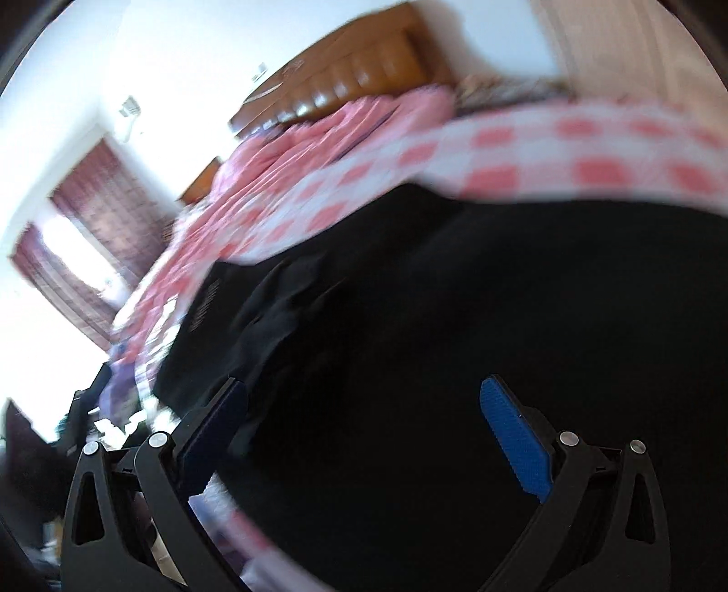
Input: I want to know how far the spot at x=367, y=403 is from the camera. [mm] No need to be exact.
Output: 157
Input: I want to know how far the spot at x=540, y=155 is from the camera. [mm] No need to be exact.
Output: 221
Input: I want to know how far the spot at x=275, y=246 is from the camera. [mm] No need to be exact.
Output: 414
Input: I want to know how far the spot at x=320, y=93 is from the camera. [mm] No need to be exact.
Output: 1435
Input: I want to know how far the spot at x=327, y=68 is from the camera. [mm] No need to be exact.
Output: 1287
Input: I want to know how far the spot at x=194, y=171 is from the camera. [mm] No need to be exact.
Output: 2715
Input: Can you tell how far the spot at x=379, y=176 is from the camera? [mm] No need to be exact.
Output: 376
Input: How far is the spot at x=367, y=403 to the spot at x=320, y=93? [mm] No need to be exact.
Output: 1920
